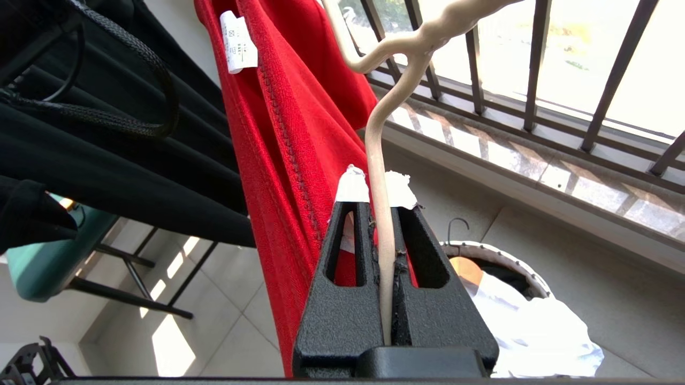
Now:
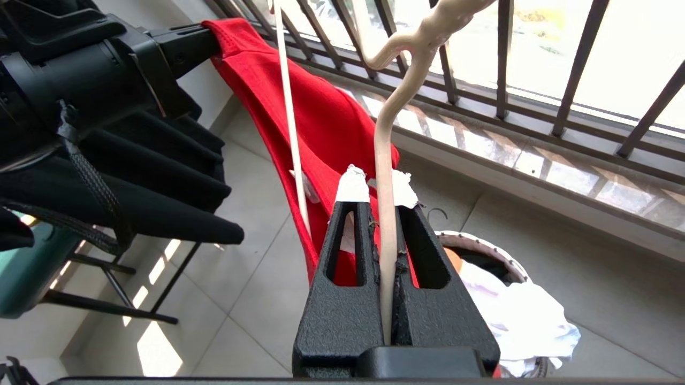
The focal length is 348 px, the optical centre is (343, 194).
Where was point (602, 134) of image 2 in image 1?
[634, 151]
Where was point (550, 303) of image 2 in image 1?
[572, 320]
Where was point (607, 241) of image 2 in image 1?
[633, 261]
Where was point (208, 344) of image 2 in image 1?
[222, 340]
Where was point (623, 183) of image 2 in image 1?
[654, 202]
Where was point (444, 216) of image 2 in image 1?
[466, 226]
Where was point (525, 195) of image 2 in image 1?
[549, 210]
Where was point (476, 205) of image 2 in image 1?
[497, 217]
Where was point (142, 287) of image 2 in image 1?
[160, 281]
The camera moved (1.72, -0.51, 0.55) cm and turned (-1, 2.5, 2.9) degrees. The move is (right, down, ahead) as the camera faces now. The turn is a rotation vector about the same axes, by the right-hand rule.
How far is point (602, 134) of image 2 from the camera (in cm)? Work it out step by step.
In image 1: (634, 151)
Lens distortion: small
With the camera's turn undone = (634, 151) rotated by (1, -2.5, -2.9) degrees = (607, 133)
Disparity in x = 607 - 602 = 5 px, too small to triangulate
Depth by eye ~ 74.2 cm
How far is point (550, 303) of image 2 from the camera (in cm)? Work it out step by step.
In image 1: (572, 320)
Lens distortion: small
With the camera's turn undone = (572, 320) rotated by (1, -2.5, -2.9) degrees = (555, 299)
Disparity in x = 555 - 550 = 5 px, too small to triangulate
Depth by eye ~ 66.0 cm
